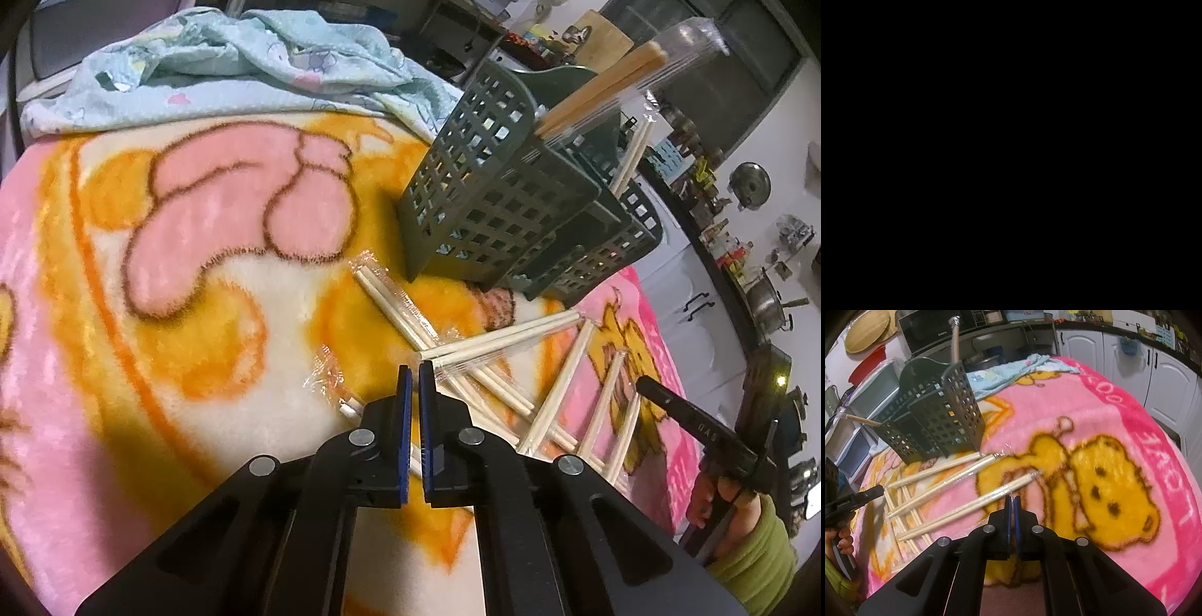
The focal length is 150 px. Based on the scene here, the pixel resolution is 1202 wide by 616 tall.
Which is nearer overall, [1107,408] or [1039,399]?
[1107,408]

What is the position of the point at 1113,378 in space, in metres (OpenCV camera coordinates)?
(0.828, -0.705, 0.799)

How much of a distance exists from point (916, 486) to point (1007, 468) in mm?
156

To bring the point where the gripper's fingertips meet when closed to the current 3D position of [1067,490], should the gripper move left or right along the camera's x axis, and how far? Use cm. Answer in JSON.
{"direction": "right", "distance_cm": 5.6}

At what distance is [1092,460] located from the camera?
153 mm

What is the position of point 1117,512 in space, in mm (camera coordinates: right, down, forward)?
(104, 48, 110)

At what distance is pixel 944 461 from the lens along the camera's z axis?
0.21 metres

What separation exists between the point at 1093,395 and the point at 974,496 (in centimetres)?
27.9

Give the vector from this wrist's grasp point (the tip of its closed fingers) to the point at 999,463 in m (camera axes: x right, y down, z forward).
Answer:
(-0.018, -0.038, 0.054)

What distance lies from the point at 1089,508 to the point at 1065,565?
88 millimetres

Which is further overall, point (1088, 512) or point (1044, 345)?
point (1044, 345)

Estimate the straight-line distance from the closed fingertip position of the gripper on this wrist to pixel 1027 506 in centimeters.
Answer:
2.0

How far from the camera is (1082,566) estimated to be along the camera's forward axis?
0.05 m

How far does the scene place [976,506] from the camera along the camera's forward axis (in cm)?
14.9

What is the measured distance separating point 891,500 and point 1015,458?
22.5 centimetres

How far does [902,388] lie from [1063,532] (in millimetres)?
321

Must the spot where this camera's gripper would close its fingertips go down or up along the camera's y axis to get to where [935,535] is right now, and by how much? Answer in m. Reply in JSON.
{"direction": "down", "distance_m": 0.048}

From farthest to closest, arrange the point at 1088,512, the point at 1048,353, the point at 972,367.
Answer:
1. the point at 1048,353
2. the point at 972,367
3. the point at 1088,512

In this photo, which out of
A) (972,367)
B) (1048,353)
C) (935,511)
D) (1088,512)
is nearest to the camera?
(1088,512)

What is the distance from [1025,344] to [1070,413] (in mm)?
1470

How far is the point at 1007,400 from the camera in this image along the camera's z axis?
27.7 cm

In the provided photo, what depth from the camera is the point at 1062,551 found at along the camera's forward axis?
59 mm

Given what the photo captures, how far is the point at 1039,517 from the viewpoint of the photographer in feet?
0.43

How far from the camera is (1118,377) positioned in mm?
756

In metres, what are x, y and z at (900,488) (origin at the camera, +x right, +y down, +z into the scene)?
(-0.202, 0.043, 0.201)

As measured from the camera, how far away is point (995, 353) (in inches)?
32.34
